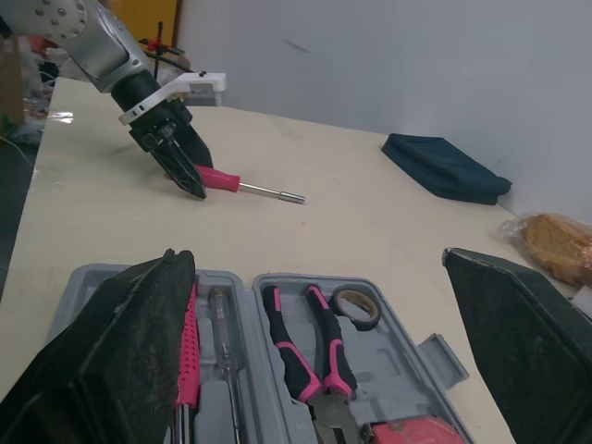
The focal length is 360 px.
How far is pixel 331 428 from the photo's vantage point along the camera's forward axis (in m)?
0.211

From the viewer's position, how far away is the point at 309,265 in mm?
366

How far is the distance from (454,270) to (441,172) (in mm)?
635

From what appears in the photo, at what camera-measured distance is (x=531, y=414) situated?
65 millimetres

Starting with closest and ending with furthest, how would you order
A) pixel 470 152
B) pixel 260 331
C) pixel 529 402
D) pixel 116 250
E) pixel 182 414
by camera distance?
pixel 529 402 < pixel 182 414 < pixel 260 331 < pixel 116 250 < pixel 470 152

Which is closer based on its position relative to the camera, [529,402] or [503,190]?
[529,402]

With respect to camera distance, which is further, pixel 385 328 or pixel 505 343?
pixel 385 328

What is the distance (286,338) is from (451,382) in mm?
122

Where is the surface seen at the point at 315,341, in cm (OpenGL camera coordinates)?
(1.5, -8.9, -27.0)

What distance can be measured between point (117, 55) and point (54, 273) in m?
0.218

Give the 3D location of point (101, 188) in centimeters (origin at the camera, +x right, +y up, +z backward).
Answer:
(-19.6, 3.4, -36.4)

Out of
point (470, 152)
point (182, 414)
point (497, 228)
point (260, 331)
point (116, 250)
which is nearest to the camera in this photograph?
point (182, 414)

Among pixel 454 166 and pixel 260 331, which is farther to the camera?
pixel 454 166

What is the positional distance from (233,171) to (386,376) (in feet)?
1.066

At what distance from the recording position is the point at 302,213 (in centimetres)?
45.5

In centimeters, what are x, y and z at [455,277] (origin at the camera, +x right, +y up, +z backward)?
(4.2, -1.5, -9.4)

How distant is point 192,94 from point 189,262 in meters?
0.310

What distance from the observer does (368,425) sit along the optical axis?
0.721 ft

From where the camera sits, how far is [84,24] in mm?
328

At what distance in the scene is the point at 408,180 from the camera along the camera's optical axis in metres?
0.698

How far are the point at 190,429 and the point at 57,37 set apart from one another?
34.8 cm

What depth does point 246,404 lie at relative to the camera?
209 mm

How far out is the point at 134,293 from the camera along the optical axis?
6.7 centimetres
